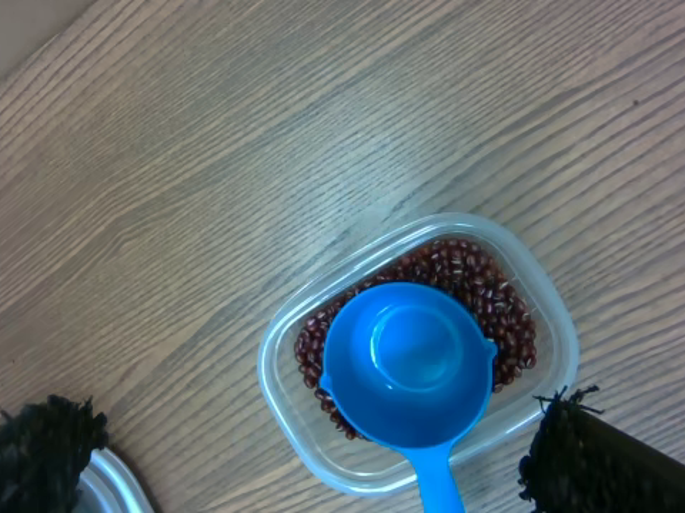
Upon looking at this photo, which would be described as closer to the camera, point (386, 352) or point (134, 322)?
point (386, 352)

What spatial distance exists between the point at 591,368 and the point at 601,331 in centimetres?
2.4

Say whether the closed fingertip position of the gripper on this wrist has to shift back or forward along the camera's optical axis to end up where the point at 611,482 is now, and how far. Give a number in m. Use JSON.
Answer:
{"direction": "back", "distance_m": 0.019}

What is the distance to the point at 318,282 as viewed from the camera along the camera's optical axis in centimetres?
25.8

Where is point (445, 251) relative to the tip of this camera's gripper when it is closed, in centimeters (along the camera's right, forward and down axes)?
(6.0, 15.6, -3.7)

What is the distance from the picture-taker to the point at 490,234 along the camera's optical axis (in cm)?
23.8

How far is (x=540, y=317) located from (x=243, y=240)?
0.20 meters

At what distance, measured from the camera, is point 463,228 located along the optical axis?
0.786ft

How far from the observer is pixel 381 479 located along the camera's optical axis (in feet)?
0.82

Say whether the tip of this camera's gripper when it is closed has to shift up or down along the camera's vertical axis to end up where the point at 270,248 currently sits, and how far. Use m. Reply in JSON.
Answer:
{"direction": "up", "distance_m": 0.040}

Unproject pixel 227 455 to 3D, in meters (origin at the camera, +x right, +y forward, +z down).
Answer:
(-0.085, 0.336, 0.147)

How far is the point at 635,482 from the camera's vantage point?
0.07 meters

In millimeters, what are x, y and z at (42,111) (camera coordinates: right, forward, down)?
(-238, 351, -115)

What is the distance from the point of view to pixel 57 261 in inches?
13.86

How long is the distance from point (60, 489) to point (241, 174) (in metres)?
0.27

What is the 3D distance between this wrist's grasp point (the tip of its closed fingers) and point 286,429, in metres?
0.17

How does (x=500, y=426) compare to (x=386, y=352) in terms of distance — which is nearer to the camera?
(x=500, y=426)

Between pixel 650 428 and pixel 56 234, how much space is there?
1.438 feet

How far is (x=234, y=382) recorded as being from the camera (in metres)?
0.33

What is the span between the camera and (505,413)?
0.809 ft

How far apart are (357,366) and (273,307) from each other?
8.7 cm

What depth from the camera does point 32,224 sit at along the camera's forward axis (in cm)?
35.5

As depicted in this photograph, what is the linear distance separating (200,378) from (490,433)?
20.4 cm

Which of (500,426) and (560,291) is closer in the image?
(500,426)

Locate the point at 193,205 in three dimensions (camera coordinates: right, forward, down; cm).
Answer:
(-11.0, 33.5, -3.7)

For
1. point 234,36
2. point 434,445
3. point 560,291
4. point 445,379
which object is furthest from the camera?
point 234,36

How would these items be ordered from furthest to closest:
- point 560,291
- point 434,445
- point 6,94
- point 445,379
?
point 6,94 → point 560,291 → point 445,379 → point 434,445
